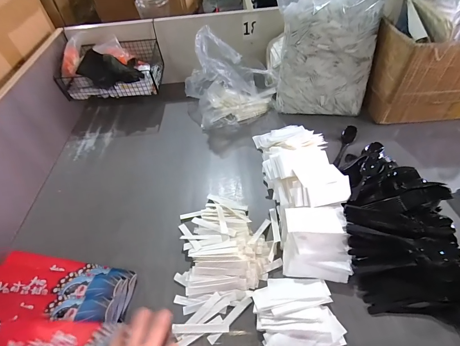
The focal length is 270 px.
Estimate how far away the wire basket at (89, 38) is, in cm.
77.6
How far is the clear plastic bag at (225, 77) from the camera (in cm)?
71.9
